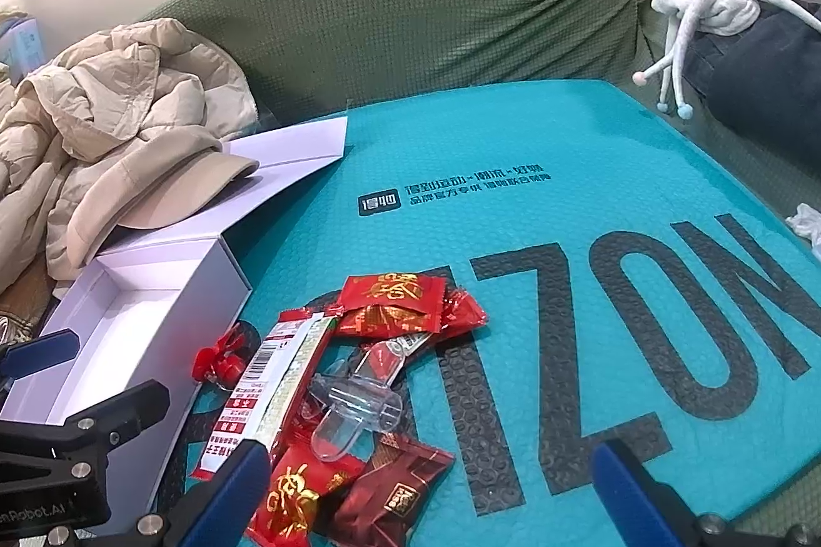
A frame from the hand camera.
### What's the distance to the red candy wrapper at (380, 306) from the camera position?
Approx. 23.7 cm.

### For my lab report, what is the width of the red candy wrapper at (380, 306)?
Approx. 4.3 cm.

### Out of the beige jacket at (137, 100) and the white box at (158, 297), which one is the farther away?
The beige jacket.

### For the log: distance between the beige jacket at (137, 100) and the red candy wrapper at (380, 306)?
Approx. 57.2 cm.

